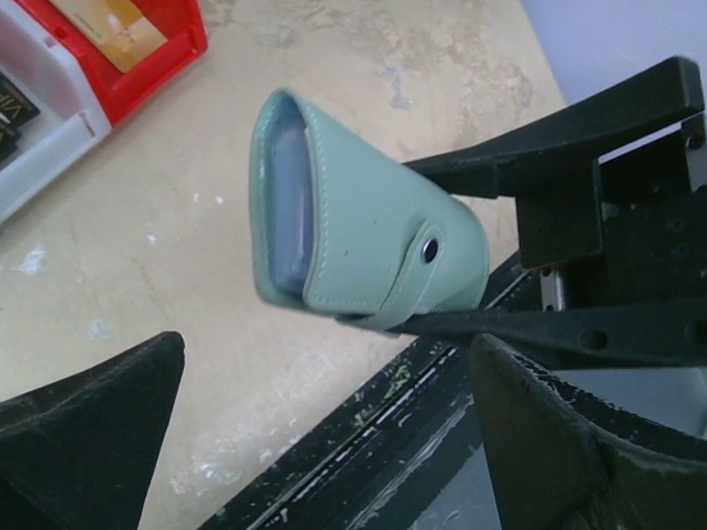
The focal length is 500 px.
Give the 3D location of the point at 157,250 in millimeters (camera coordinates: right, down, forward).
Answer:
(-166, -12, 420)

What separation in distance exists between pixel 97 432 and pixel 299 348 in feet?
1.310

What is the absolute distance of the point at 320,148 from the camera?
0.149 m

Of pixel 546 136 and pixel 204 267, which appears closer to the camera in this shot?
pixel 546 136

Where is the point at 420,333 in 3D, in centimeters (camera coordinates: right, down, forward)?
(2.7, 2.8, 20.1)

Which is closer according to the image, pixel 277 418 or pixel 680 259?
pixel 680 259

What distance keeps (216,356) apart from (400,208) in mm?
314

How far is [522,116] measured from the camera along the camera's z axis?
0.742 meters

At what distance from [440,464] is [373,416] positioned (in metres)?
0.102

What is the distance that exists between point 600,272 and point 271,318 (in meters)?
0.314

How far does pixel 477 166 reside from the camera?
207 mm

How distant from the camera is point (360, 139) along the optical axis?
16.7cm

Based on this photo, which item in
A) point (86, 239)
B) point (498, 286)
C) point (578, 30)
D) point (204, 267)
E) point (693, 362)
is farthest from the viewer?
point (578, 30)

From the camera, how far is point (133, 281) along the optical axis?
406 millimetres

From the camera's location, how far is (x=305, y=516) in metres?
0.454

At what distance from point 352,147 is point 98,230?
31.5cm

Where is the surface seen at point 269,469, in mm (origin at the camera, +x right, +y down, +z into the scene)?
(-75, 184, 447)

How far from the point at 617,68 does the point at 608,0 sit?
0.332 feet

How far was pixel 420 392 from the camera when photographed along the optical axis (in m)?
0.550

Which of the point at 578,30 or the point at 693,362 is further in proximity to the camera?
the point at 578,30

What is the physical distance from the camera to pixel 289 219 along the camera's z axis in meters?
0.155

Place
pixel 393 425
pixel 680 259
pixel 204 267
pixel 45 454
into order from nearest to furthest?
pixel 45 454
pixel 680 259
pixel 204 267
pixel 393 425

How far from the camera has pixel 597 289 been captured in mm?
224
